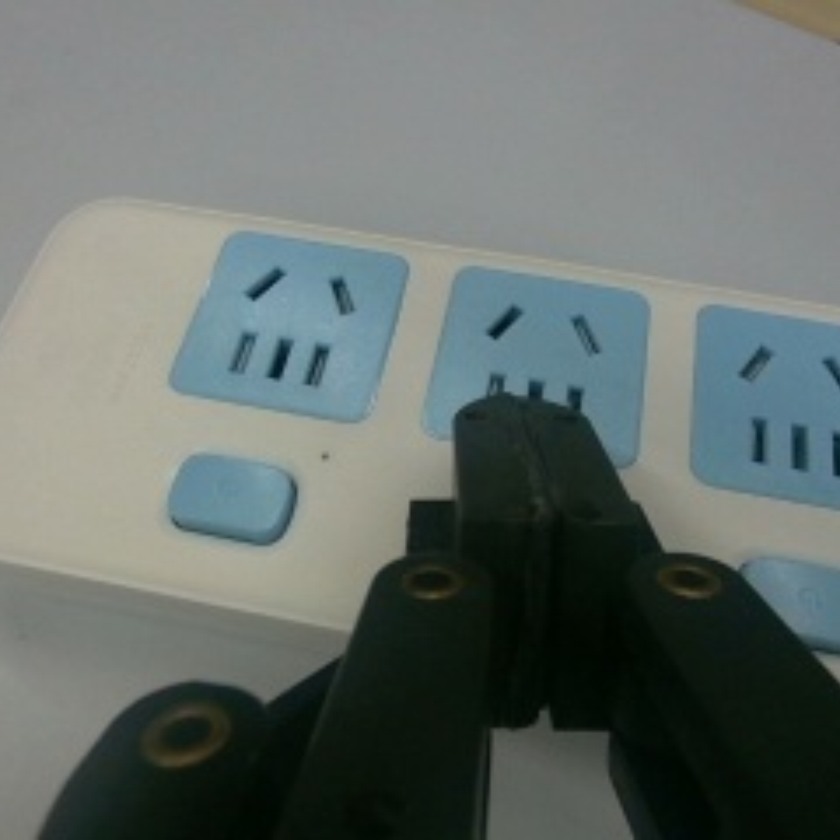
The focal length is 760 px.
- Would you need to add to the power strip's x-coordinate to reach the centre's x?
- Yes.
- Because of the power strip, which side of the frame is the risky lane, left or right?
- Left.
